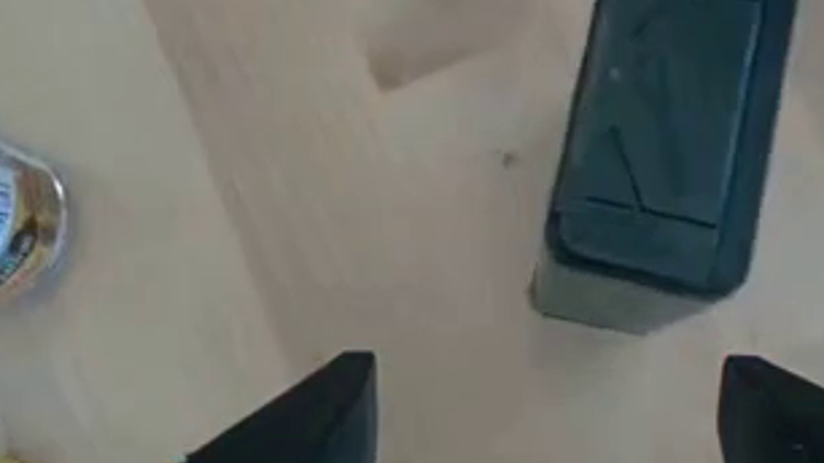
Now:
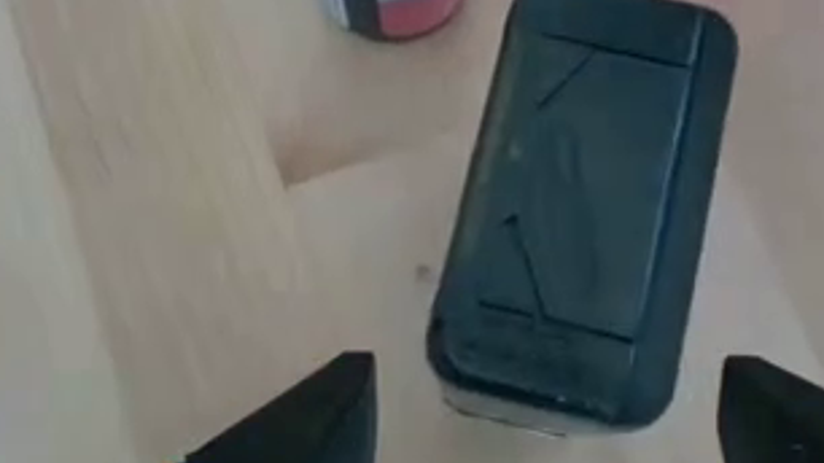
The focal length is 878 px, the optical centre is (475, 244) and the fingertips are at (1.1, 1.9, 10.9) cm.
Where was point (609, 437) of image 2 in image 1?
[696, 306]
